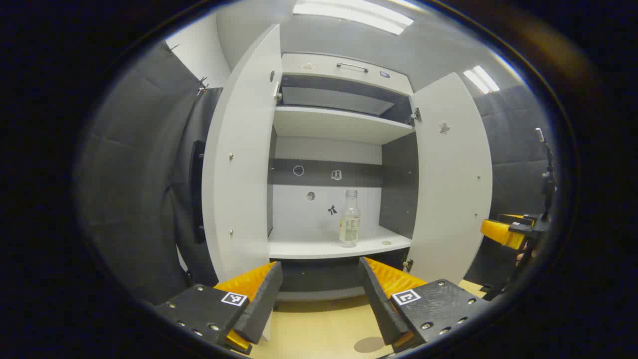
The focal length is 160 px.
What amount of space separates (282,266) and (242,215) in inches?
22.23

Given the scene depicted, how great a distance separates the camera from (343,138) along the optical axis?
0.69 meters

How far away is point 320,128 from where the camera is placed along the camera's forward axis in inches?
22.77

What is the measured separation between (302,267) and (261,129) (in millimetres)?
655

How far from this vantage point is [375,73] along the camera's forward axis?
1.457 feet

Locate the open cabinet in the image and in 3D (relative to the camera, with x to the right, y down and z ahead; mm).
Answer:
[344,124], at (92, -227, 527)

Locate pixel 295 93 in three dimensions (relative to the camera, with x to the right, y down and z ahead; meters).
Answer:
(-0.094, -0.409, 0.562)

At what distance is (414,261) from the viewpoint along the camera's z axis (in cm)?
41.1

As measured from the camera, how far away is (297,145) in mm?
697

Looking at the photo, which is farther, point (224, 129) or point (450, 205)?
point (450, 205)

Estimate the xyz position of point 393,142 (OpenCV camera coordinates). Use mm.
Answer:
(338, -200, 645)

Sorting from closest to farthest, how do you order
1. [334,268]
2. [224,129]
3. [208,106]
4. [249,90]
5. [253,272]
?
[253,272] < [224,129] < [249,90] < [334,268] < [208,106]

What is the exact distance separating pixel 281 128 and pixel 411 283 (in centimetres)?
64.0

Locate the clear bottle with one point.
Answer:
[349,218]

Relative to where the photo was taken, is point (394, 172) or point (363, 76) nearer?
point (363, 76)

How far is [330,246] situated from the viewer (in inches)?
18.58

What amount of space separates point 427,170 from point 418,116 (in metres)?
0.23

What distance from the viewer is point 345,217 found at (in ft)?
1.58

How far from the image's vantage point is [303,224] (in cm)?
68.5
